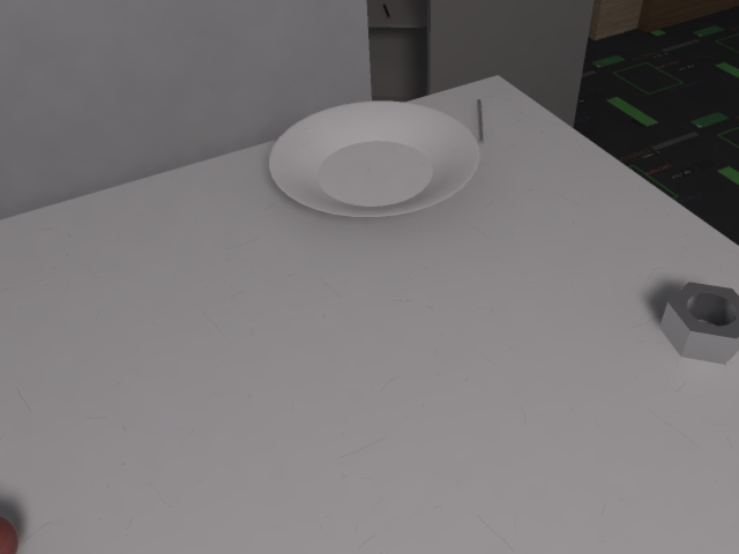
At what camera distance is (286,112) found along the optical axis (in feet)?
2.93

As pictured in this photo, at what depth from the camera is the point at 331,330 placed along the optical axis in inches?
16.14

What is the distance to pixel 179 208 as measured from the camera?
19.86 inches

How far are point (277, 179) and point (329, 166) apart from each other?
52 millimetres

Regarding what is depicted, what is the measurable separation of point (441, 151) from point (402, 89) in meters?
1.41

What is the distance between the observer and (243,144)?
892 millimetres

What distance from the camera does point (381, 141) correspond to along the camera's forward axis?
1.802 feet

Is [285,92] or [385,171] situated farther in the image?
[285,92]

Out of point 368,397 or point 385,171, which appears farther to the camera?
point 385,171

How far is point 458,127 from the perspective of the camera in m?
0.53

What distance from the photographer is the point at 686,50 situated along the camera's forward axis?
6.628ft

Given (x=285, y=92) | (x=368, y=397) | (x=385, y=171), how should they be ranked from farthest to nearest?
(x=285, y=92)
(x=385, y=171)
(x=368, y=397)

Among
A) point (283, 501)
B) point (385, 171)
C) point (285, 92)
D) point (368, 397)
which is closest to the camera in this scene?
point (283, 501)

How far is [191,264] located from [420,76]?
1494 mm

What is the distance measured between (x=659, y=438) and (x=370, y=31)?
159.5cm

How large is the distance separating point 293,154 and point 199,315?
157mm

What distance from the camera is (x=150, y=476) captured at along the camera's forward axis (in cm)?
34.5

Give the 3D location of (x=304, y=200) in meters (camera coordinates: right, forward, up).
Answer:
(-0.043, 0.472, 0.051)

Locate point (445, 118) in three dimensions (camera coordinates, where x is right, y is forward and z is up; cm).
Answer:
(5.7, 54.0, 12.0)

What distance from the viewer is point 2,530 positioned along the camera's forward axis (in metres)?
0.30

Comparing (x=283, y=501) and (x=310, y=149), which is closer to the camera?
(x=283, y=501)

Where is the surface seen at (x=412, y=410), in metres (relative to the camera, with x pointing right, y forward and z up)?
(0.022, 0.366, -0.068)

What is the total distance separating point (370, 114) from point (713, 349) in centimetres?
30.4
